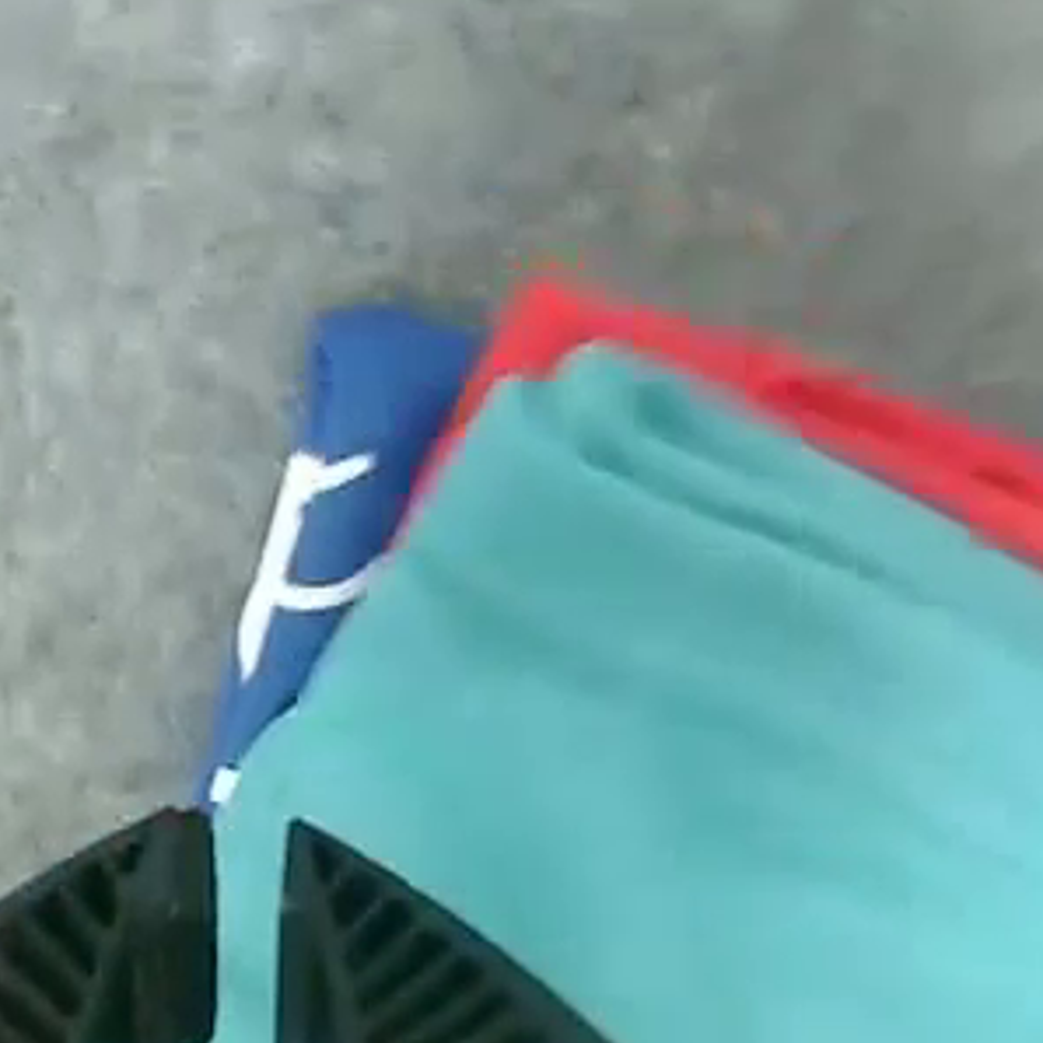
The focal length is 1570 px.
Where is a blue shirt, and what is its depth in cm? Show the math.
Pixel: (365, 435)
Endpoints: (264, 729), (407, 301)
Apparent size = √((407 - 264)² + (729 - 301)²) = 451 px
True size ≈ 5.3 cm
Depth = focal length × true size / apparent size = 1570 × 5.3 / 451 = 18.5 cm
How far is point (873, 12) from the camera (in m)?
0.19
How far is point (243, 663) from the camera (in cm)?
18.7
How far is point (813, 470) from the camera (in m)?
0.15
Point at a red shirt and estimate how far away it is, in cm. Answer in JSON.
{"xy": [999, 484], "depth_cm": 15.0}
